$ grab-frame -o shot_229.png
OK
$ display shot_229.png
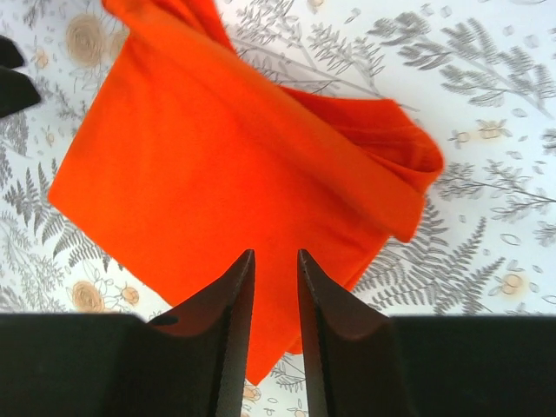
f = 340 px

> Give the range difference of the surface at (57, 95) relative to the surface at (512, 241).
~3.5 inches
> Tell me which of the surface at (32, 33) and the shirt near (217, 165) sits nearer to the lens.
the shirt near (217, 165)
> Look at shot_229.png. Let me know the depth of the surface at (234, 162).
~8.7 inches
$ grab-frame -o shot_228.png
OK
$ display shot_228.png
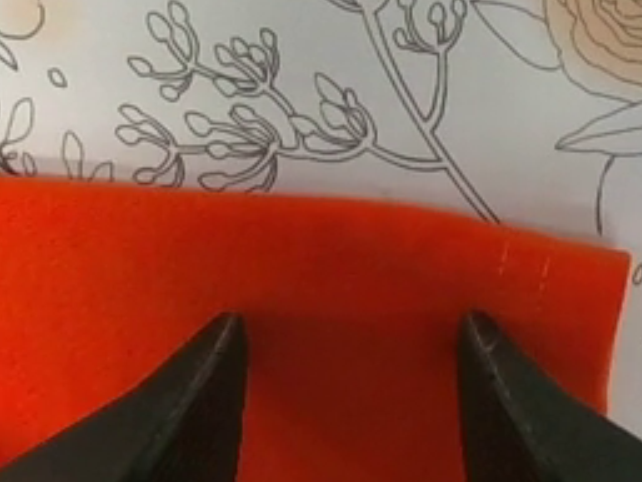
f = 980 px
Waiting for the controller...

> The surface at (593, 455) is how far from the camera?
~3.6 inches
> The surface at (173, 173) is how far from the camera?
~6.0 inches
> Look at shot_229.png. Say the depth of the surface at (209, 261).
~9.1 inches
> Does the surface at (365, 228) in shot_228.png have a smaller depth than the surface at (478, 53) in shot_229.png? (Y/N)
Y
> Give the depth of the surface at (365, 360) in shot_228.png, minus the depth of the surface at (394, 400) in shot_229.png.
4.7 inches
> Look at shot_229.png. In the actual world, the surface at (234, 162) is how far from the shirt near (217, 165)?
~0.5 inches
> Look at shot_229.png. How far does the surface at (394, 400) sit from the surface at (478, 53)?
~8.5 inches
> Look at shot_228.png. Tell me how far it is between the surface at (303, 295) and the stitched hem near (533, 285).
~1.4 inches
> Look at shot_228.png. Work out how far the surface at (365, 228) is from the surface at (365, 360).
~0.8 inches
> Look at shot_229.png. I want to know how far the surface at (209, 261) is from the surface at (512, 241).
~7.5 inches
